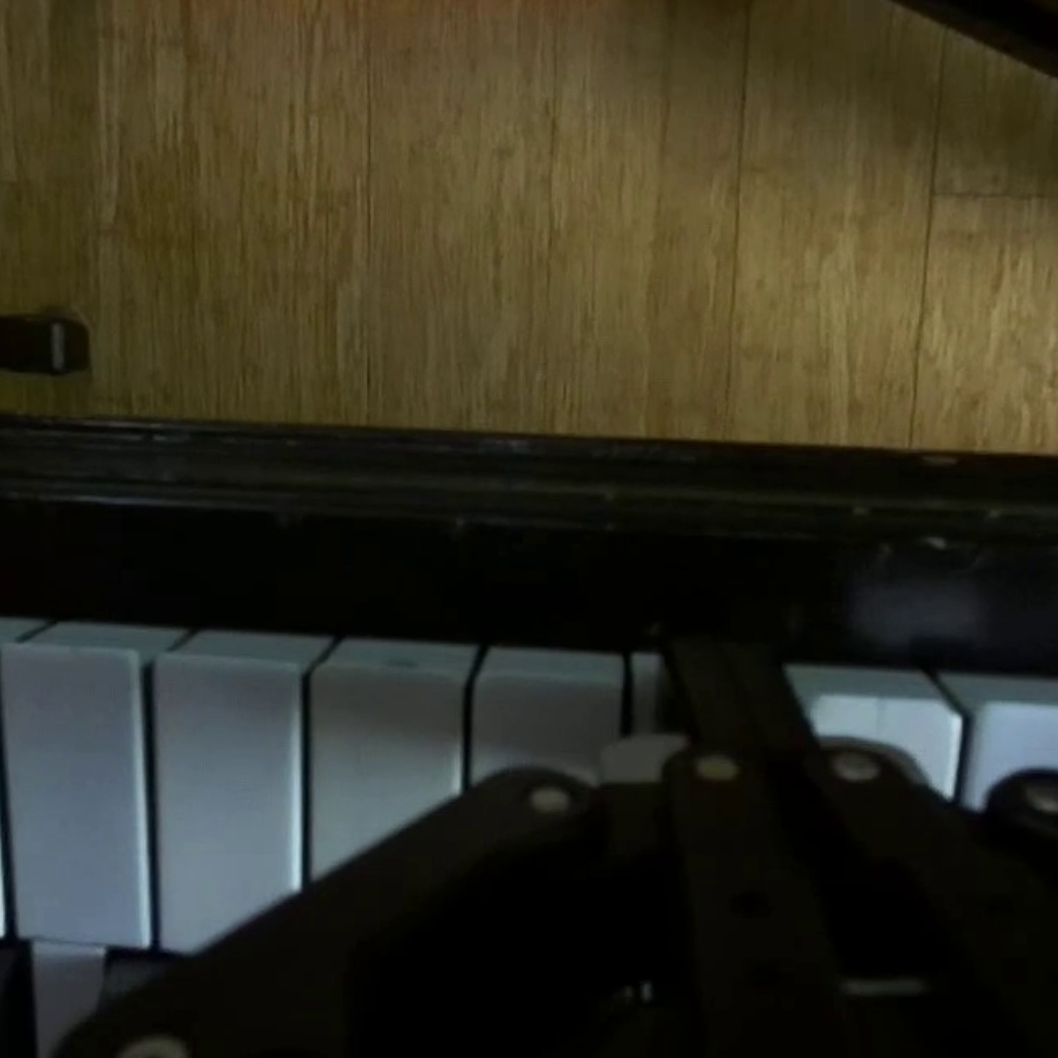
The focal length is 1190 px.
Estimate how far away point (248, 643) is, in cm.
18.1
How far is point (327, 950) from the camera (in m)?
0.097
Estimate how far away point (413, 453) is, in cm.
20.7
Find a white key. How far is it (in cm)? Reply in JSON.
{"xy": [228, 677], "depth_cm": 17.3}
